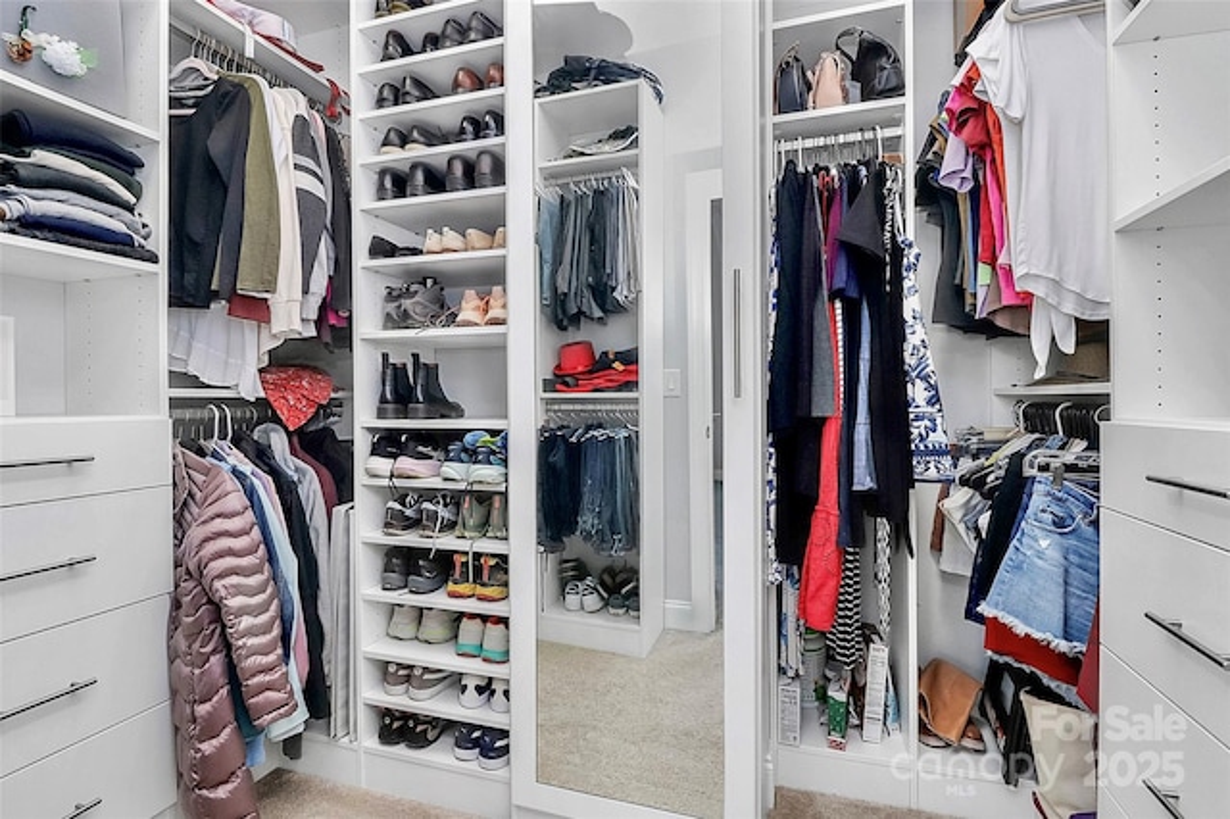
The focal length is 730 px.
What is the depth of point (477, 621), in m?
2.35
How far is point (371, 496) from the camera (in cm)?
244.2
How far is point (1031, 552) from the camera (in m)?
1.80
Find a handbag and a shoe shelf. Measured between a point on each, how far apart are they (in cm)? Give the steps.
Handbag: at (873, 66), depth ≈ 223.8 cm
Shoe shelf: at (437, 64), depth ≈ 240.2 cm
Gap in the image plane ≈ 138.9 cm
Depth gap = 240.2 − 223.8 = 16.4 cm
Distance = √(gap in the image plane² + depth gap²) = √(138.9² + 16.4²) = 139.9 cm
